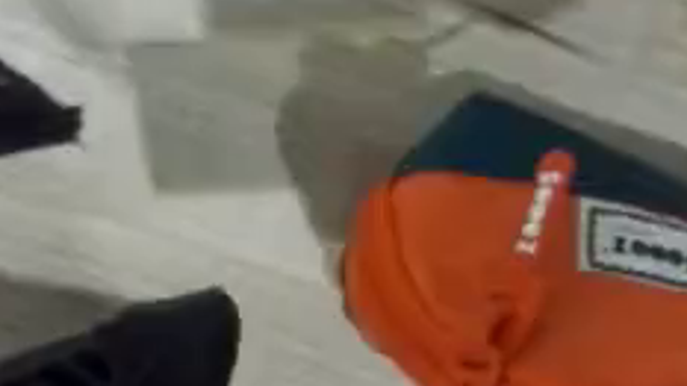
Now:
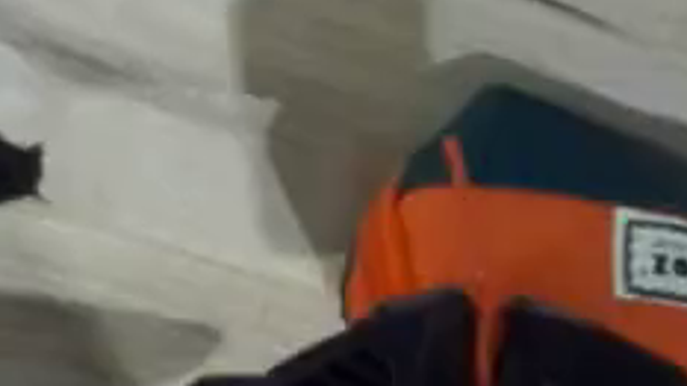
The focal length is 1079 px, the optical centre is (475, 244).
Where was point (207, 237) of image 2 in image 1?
[223, 235]
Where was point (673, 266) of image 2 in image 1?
[631, 247]
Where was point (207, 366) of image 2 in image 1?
hidden
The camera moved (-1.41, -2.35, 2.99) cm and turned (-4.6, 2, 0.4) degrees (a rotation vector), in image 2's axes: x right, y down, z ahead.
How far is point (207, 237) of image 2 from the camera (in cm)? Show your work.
Same point in image 1: (223, 235)
Lens distortion: small
Without the rotation = (223, 235) rotated by (4.6, -2, -0.4) degrees = (182, 150)
Parallax in y = 150 - 237 = -87 px
Pixels from centre = 150 - 244 = -94 px
Depth = (focal length · move down - pixels from centre · move ahead) / parallax = (1079 · (-2.35) - (-94) · 2.99) / (-87) = (-2535.65 - (-281.06)) / (-87) = -2254.59 / (-87) = 25.9 cm
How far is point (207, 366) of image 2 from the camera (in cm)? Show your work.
Same point in image 1: hidden, so can't triangulate
Depth ≈ 28.2 cm
